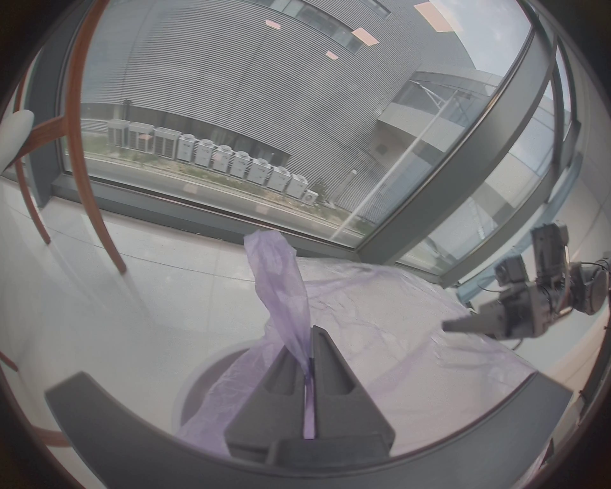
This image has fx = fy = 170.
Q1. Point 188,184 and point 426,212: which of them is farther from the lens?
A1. Point 426,212.

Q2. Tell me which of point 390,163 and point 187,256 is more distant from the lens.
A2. Point 390,163.

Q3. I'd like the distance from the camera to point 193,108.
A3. 0.300 metres.

